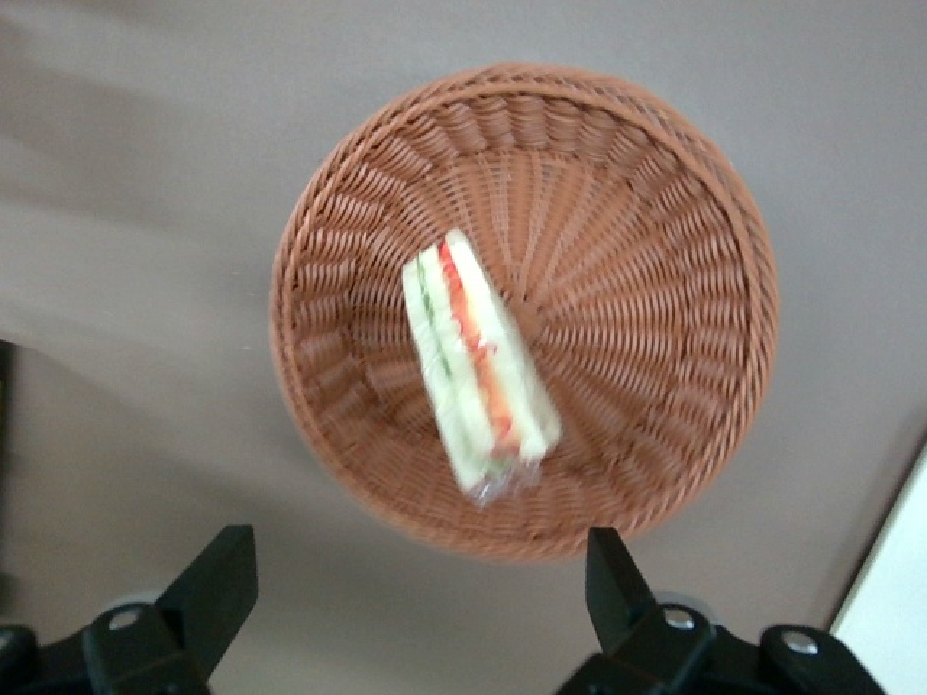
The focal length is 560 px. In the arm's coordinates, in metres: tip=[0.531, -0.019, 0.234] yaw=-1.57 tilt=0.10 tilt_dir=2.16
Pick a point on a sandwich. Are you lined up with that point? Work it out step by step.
Sandwich: at (477, 362)
Spot straight below the gripper: (462, 405)
Error right in the picture ≈ 0.006 m
Error up in the picture ≈ 0.019 m
Picture right, in the arm's axes = (cos(yaw), sin(yaw)) = (cos(-1.57), sin(-1.57)) = (0.001, -1.000)
Picture up, in the arm's axes = (-sin(yaw), cos(yaw)) = (1.000, 0.001)
Move = error right × picture right + error up × picture up = 0.006 × (0.001, -1.000) + 0.019 × (1.000, 0.001) = (0.019, -0.006) m
New position = tip + move = (0.531, -0.019) + (0.019, -0.006) = (0.550, -0.025) m
Distance to move = √(0.019² + (-0.006)²) = 0.01992 m
Lined up (within 0.02 m)? 0.01992 < 0.02, so yes
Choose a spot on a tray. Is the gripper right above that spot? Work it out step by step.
Tray: at (900, 610)
Spot straight below the gripper: (462, 405)
Error right in the picture ≈ 0.307 m
Error up in the picture ≈ -0.187 m
Picture right, in the arm's axes = (cos(yaw), sin(yaw)) = (cos(-1.57), sin(-1.57)) = (0.001, -1.000)
Picture up, in the arm's axes = (-sin(yaw), cos(yaw)) = (1.000, 0.001)
Move = error right × picture right + error up × picture up = 0.307 × (0.001, -1.000) + (-0.187) × (1.000, 0.001) = (-0.187, -0.307) m
New position = tip + move = (0.531, -0.019) + (-0.187, -0.307) = (0.344, -0.326) m
Distance to move = √((-0.187)² + (-0.307)²) = 0.359 m
Lined up (within 0.02 m)? 0.359 ≥ 0.02, so no
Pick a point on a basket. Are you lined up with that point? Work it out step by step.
Basket: at (638, 288)
Spot straight below the gripper: (462, 405)
Error right in the picture ≈ 0.102 m
Error up in the picture ≈ 0.049 m
Picture right, in the arm's axes = (cos(yaw), sin(yaw)) = (cos(-1.57), sin(-1.57)) = (0.001, -1.000)
Picture up, in the arm's axes = (-sin(yaw), cos(yaw)) = (1.000, 0.001)
Move = error right × picture right + error up × picture up = 0.102 × (0.001, -1.000) + 0.049 × (1.000, 0.001) = (0.049, -0.102) m
New position = tip + move = (0.531, -0.019) + (0.049, -0.102) = (0.580, -0.121) m
Distance to move = √(0.049² + (-0.102)²) = 0.113 m
Lined up (within 0.02 m)? 0.113 ≥ 0.02, so no
